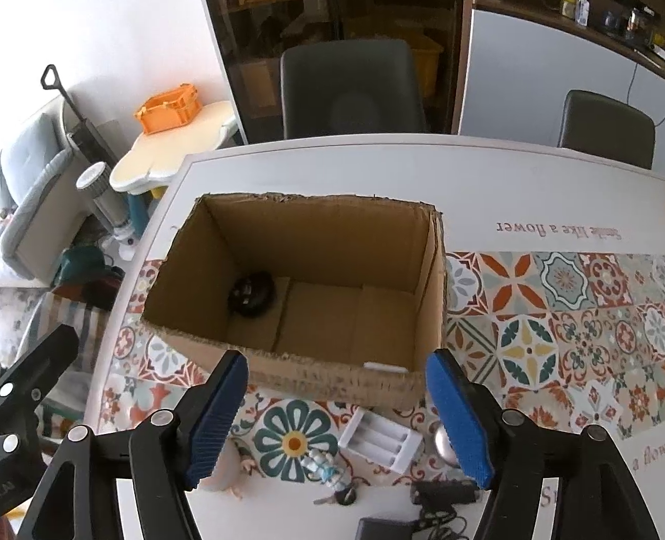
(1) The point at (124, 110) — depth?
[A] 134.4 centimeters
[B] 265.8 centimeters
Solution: A
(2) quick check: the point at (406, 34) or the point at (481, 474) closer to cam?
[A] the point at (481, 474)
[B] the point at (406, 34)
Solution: A
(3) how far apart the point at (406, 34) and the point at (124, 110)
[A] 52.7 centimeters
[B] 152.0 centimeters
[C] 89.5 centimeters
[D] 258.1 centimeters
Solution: B
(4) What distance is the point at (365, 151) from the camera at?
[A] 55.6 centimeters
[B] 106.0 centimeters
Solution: A
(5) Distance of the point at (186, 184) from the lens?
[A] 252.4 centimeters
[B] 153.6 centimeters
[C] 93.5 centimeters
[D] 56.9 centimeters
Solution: D
